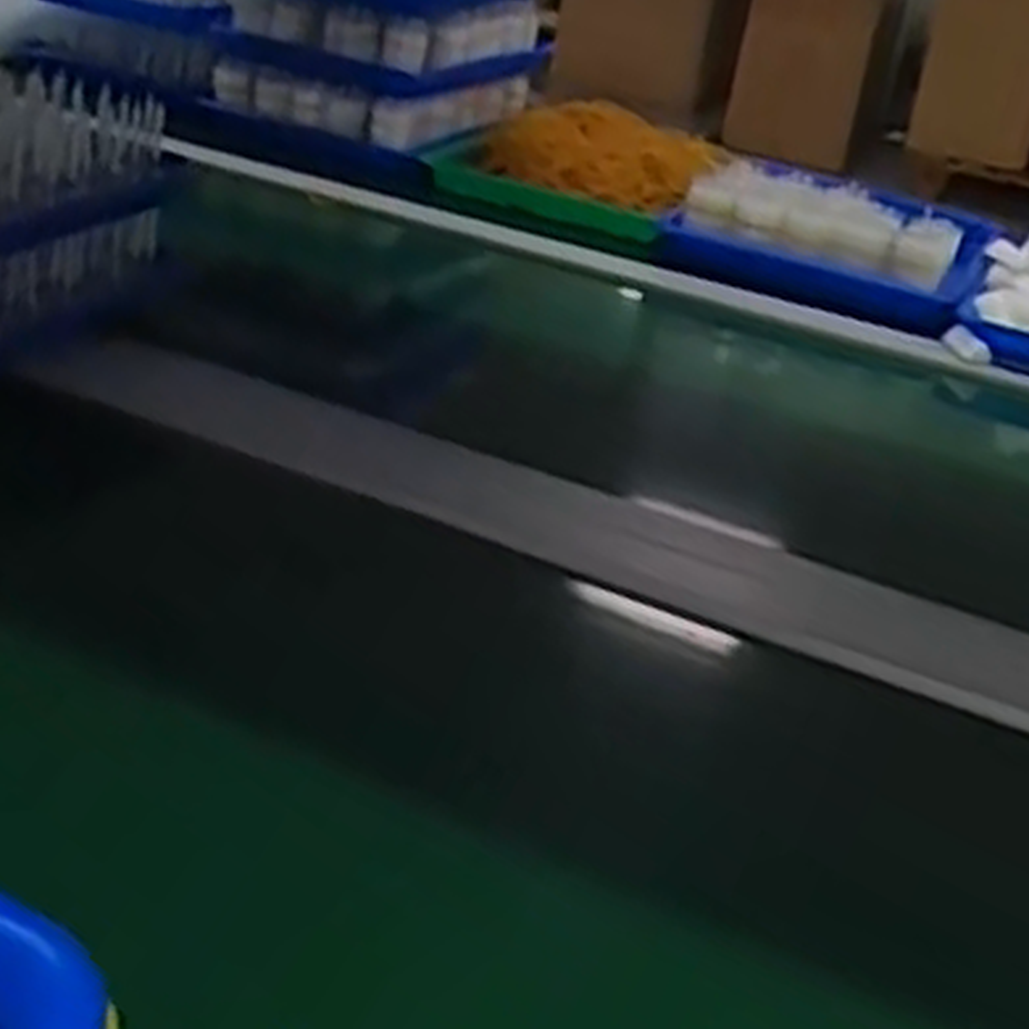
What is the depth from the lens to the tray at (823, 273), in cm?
128.6
